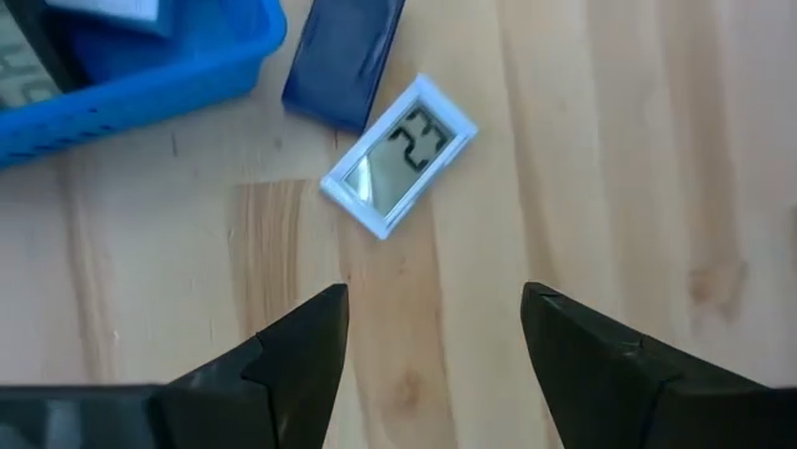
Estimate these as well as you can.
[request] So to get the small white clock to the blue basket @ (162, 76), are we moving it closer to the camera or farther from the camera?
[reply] closer
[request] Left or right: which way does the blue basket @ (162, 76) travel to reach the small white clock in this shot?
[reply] right
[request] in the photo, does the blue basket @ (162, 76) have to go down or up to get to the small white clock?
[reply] down
